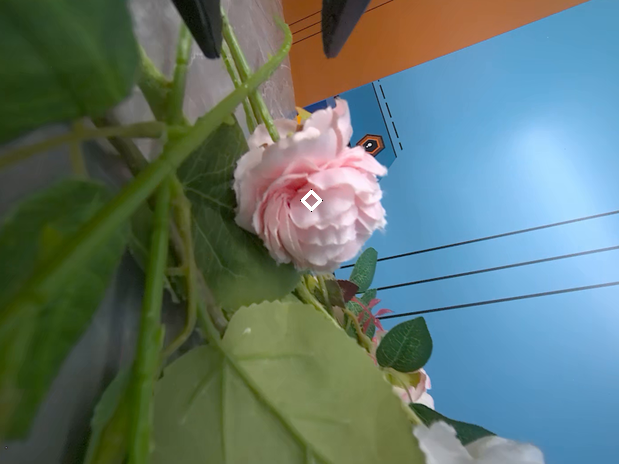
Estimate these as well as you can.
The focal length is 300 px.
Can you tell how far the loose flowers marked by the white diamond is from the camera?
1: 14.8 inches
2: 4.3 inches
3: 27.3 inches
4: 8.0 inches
2

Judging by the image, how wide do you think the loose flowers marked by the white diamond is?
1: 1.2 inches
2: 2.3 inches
2

